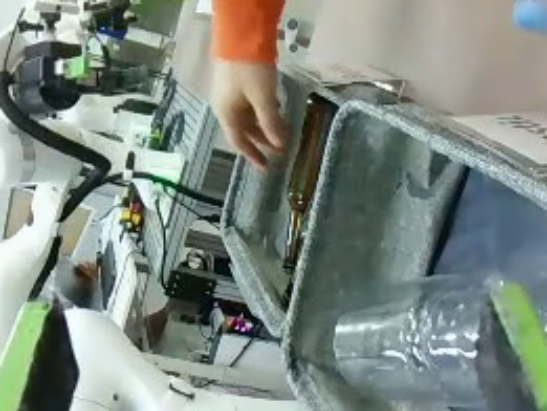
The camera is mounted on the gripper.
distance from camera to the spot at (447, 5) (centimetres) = 66
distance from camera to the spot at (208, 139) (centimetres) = 230
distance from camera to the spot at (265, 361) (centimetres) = 221
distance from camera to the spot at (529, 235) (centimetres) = 46
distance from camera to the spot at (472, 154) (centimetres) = 37
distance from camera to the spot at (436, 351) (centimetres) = 43
